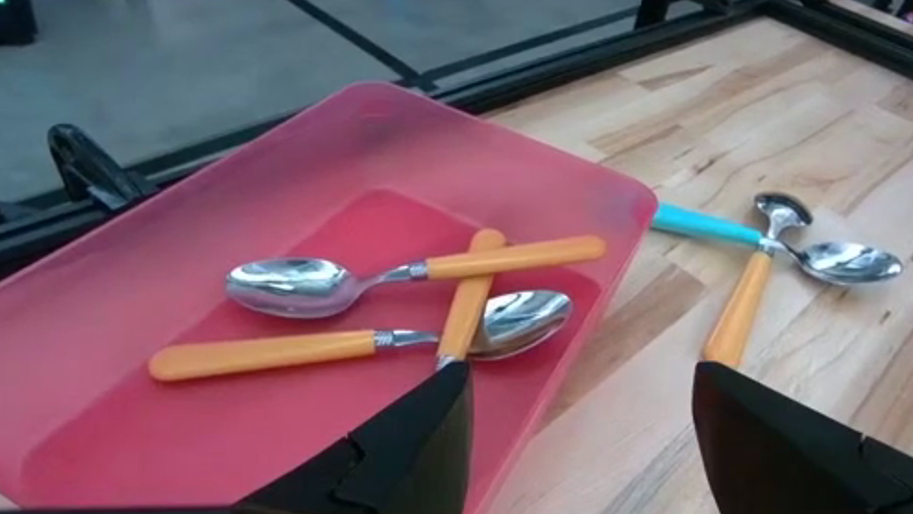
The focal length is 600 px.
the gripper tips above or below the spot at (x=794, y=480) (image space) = above
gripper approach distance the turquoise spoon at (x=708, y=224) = 275 millimeters
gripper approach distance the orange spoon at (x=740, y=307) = 217 millimeters
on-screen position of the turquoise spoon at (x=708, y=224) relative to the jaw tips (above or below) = above
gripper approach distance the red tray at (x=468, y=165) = 255 millimeters
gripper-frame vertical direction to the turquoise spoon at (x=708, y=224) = down
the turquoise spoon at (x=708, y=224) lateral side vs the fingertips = right
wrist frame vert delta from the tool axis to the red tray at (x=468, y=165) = up: 2 millimeters
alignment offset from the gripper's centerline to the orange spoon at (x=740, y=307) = right: 108 millimeters, then down: 72 millimeters
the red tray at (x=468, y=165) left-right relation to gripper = left
